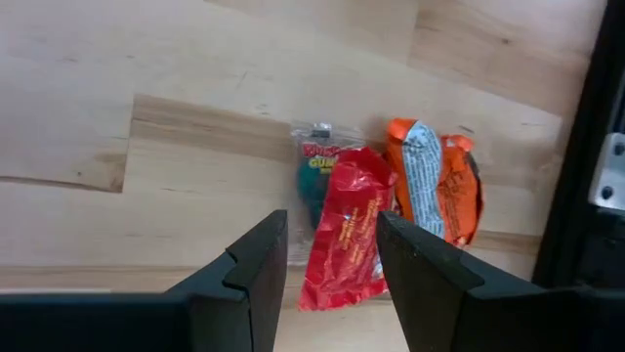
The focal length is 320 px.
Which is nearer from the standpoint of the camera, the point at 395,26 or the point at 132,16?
the point at 132,16

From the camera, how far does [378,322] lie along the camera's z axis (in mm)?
196

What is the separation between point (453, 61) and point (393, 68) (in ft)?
0.136

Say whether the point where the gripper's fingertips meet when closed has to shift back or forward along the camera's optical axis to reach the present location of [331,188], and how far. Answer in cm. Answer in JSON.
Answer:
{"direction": "forward", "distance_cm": 3.1}

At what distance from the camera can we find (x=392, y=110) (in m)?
0.175

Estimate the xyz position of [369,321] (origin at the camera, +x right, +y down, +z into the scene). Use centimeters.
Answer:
(3.6, 9.0, 19.4)

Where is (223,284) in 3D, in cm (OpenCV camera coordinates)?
(-1.7, 2.1, 6.0)

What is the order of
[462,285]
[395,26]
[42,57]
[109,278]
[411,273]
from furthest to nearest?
[395,26]
[109,278]
[42,57]
[411,273]
[462,285]

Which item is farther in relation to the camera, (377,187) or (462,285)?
(377,187)

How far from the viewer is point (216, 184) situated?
5.91 inches

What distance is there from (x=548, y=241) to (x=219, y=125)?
249 mm

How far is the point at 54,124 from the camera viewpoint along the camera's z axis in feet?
0.412

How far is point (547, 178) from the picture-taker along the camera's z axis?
22.7cm

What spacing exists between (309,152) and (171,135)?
6.2 centimetres

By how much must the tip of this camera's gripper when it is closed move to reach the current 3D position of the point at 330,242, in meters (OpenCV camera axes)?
(-0.002, 0.012, 0.034)

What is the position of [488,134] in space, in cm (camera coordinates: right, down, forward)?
(11.4, -2.5, 20.1)

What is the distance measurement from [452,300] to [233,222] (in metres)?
0.113

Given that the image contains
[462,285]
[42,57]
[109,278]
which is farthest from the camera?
[109,278]

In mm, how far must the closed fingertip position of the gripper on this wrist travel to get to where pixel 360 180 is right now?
38

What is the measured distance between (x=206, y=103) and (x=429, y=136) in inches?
4.35

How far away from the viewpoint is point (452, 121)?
0.624 feet

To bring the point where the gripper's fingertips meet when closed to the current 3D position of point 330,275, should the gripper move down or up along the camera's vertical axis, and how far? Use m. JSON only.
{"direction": "down", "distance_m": 0.028}

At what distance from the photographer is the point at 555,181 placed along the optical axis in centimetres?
23.1

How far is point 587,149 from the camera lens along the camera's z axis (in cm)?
22.0

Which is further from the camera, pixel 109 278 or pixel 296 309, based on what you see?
pixel 296 309

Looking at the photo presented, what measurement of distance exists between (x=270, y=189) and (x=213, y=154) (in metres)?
0.032

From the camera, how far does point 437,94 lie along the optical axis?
0.184m
